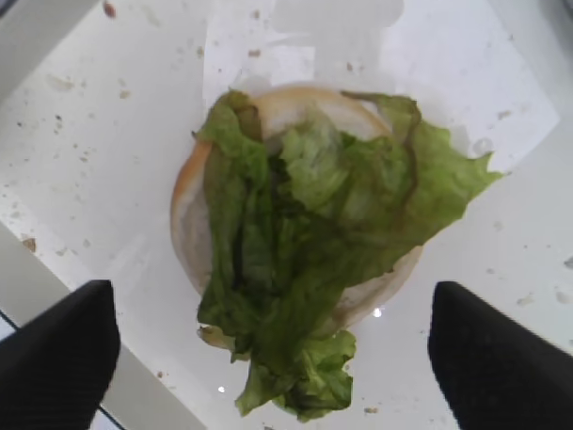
Operator: Should you shift left or right to be lined up with the lettuce at (x=318, y=251)? Return JSON.
Robot: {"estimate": "right"}
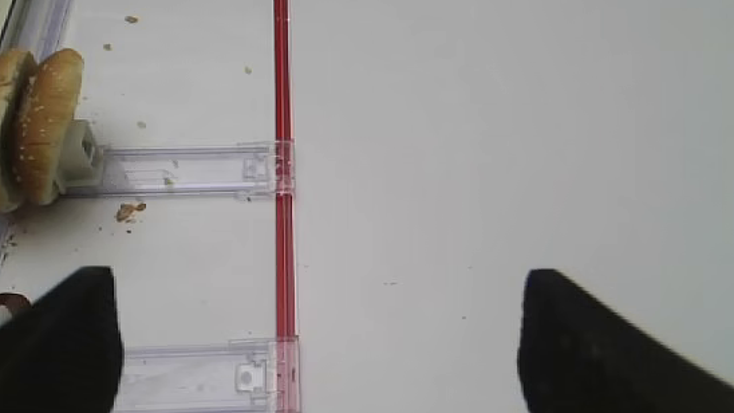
Operator: Should you shift left or right to be lined up with the red strip at (x=280, y=200)? Return JSON.
Robot: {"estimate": "left"}
